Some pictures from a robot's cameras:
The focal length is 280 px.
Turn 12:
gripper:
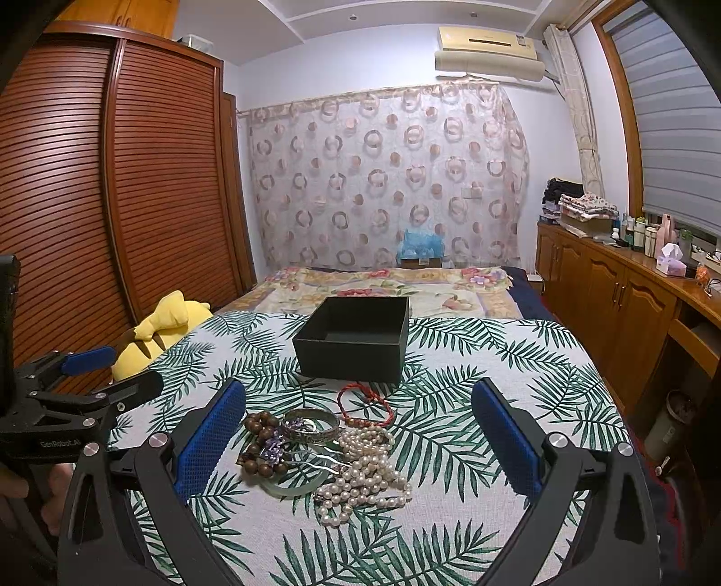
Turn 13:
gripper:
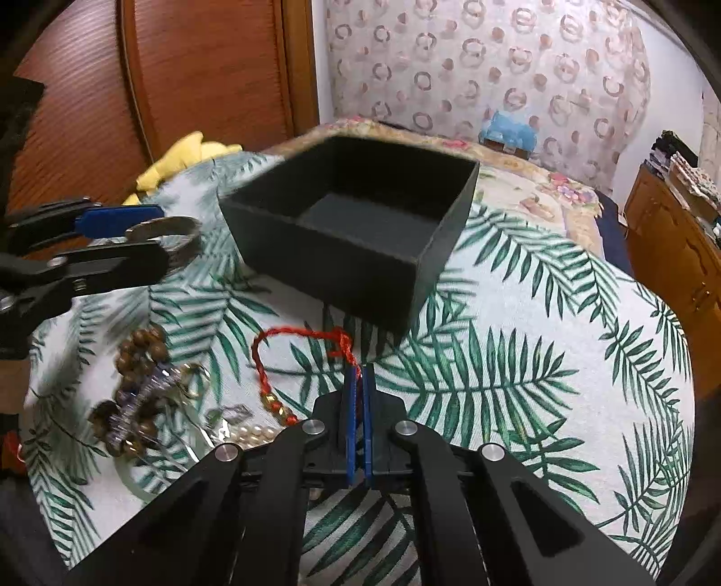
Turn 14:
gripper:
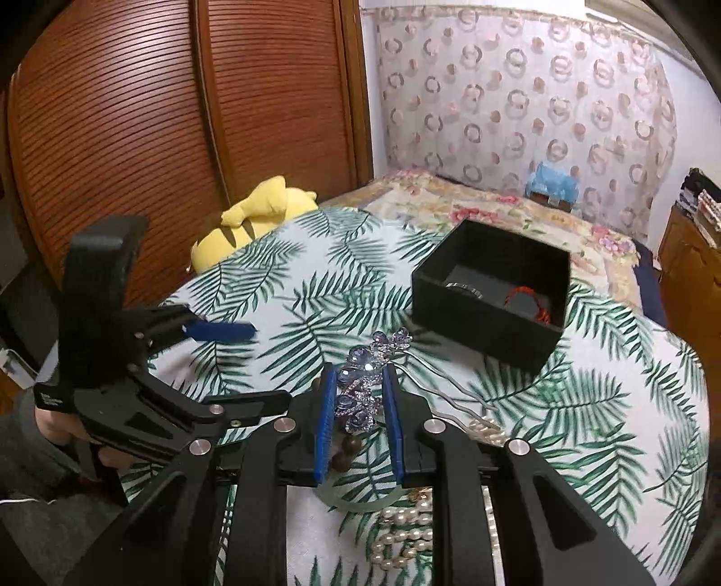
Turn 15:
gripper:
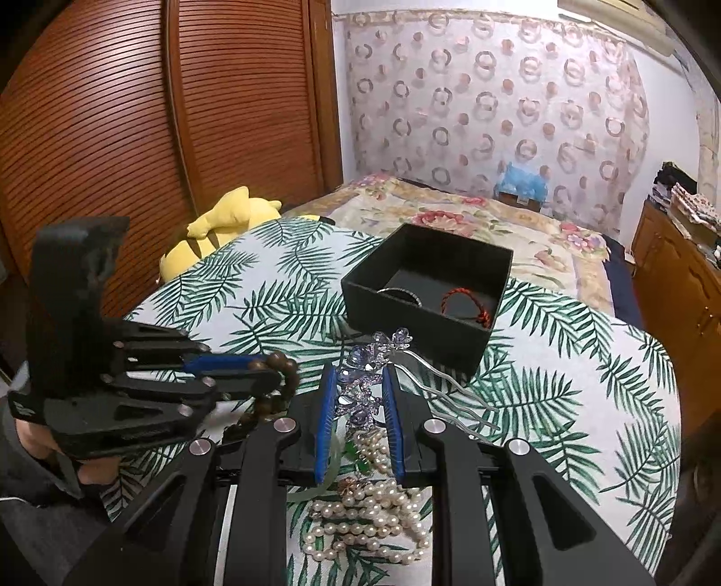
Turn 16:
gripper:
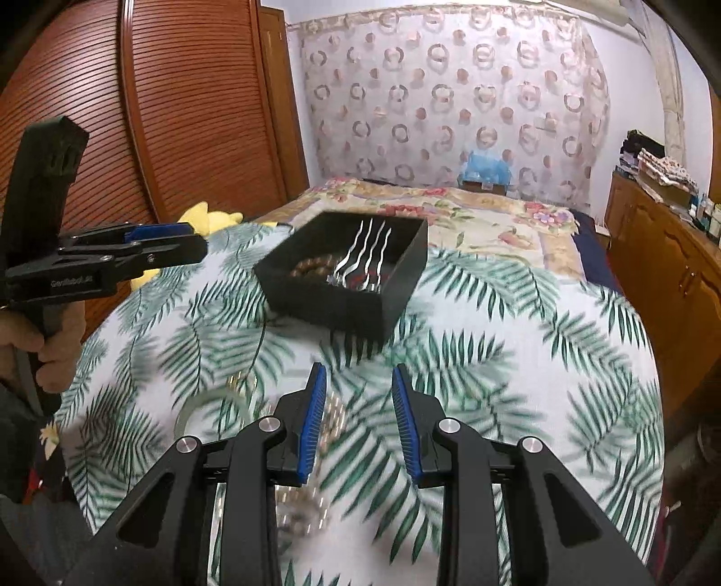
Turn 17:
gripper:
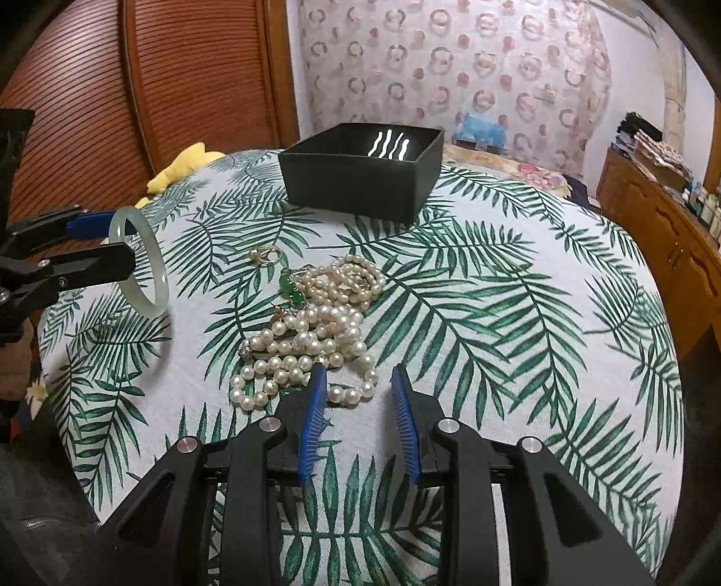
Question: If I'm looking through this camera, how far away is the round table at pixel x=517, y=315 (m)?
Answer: 0.15

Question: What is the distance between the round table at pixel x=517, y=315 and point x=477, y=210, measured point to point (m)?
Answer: 0.13

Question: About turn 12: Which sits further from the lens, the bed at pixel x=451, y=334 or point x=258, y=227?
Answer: point x=258, y=227

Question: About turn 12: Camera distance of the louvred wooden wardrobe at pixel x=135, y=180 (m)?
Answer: 0.73

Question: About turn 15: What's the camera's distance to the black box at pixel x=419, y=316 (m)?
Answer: 0.20

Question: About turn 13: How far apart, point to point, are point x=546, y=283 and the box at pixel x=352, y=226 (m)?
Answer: 0.15

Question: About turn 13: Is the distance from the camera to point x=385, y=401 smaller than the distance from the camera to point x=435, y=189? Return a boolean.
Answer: true

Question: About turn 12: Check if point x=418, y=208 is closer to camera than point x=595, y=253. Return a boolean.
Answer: false

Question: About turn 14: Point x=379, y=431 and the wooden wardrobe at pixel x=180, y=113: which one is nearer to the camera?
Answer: point x=379, y=431

